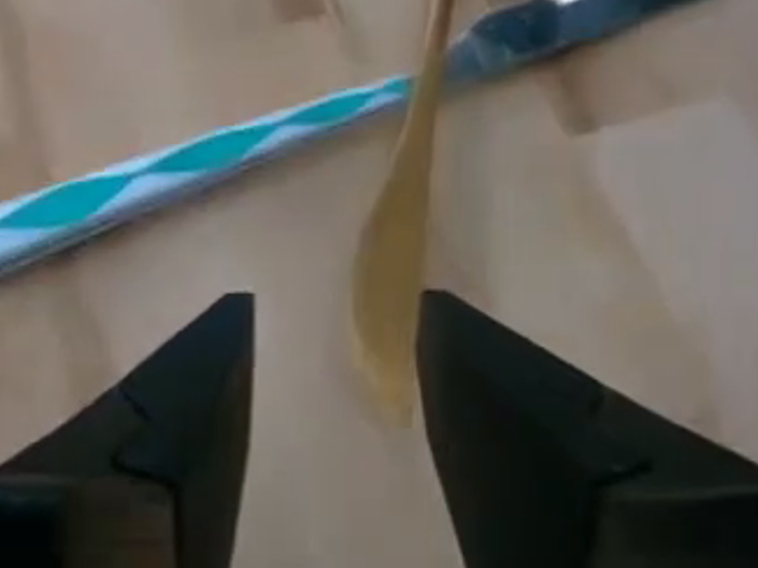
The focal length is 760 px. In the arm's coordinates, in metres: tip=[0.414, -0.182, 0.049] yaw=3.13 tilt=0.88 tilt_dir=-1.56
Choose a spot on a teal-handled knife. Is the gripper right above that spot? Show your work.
Teal-handled knife: pixel (291, 129)
Spot straight below the gripper: (337, 419)
Gap right in the image ≈ -0.008 m
Gap up in the image ≈ 0.064 m
Image right, in the arm's axes = (cos(yaw), sin(yaw)) = (cos(3.13), sin(3.13)) = (-1.000, 0.012)
Image up, in the arm's axes = (-sin(yaw), cos(yaw)) = (-0.012, -1.000)
Move = gap right * image right + gap up * image up = -0.008 * (-1.000, 0.012) + 0.064 * (-0.012, -1.000) = (0.007, -0.064) m
Goal = tip + move = (0.414, -0.182) + (0.007, -0.064) = (0.421, -0.246) m
Distance to move = sqrt(0.007^2 + (-0.064)^2) = 0.064 m
Lined up (within 0.02 m)? 0.064 >= 0.02, so no
